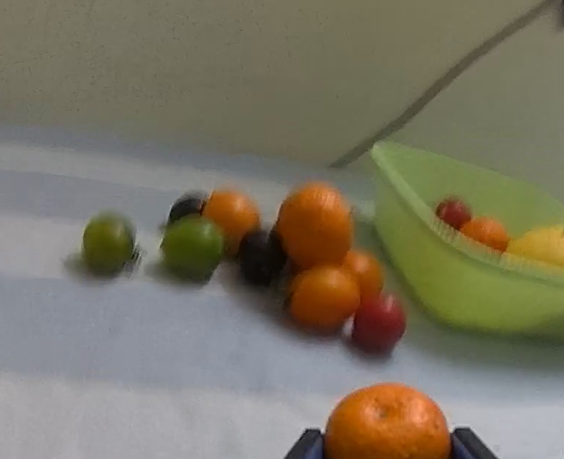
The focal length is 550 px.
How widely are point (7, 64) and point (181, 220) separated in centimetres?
26.5

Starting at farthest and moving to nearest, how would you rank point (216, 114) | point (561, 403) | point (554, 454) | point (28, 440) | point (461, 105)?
1. point (461, 105)
2. point (216, 114)
3. point (561, 403)
4. point (554, 454)
5. point (28, 440)

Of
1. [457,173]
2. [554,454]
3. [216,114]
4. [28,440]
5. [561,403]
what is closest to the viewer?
[28,440]

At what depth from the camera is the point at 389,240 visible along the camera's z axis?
348 millimetres

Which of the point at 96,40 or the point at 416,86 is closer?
the point at 96,40

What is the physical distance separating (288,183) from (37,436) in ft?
1.015

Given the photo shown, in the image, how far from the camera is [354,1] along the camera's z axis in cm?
44.9

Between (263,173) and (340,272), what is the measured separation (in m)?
0.208

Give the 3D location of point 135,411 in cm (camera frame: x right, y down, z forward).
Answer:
(-5.4, 6.2, 18.4)

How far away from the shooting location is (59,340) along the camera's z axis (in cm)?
20.5

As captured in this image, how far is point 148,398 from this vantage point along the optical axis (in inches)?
7.54

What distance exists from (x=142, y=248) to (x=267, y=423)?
0.414ft

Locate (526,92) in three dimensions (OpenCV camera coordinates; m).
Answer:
(0.248, -0.152, 0.527)

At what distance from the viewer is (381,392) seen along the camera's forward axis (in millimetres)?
146

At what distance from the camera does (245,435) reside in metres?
0.187

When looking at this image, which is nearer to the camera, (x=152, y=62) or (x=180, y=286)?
(x=180, y=286)

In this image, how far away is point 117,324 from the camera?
223 mm

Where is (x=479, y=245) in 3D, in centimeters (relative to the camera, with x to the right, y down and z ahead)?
(12.6, 0.9, 33.9)

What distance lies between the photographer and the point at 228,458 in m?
0.176

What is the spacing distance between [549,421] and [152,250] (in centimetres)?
21.9

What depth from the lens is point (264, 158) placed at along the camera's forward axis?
497 millimetres

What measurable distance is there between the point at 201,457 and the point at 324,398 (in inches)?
2.45

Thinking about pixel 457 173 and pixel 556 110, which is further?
pixel 556 110
